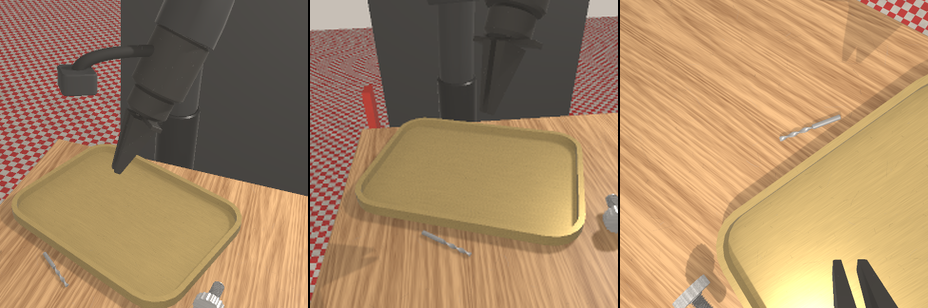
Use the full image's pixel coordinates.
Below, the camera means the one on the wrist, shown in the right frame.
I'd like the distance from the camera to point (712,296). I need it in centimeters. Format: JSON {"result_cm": 27.1}
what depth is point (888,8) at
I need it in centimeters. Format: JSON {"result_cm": 115.0}
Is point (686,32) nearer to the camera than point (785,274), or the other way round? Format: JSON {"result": "point (785,274)"}
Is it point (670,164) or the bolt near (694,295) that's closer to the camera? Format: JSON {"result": "bolt near (694,295)"}
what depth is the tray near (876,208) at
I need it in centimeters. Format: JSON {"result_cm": 23.6}
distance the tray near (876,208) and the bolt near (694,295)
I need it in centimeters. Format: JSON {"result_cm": 19.9}
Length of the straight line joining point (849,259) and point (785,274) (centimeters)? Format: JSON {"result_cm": 6.8}
